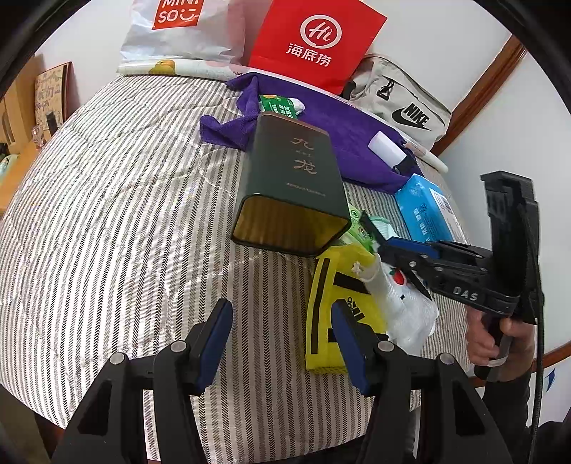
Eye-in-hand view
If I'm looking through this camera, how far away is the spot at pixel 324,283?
Roughly 16.9 centimeters.
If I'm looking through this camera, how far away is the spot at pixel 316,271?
Roughly 17.8 centimeters.
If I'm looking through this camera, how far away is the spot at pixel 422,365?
Roughly 6.4 centimeters.
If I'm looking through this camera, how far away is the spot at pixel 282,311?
Roughly 16.6 centimeters.
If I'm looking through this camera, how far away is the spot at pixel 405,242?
Roughly 20.3 centimeters.
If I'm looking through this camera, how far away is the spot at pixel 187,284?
Roughly 14.8 centimeters.
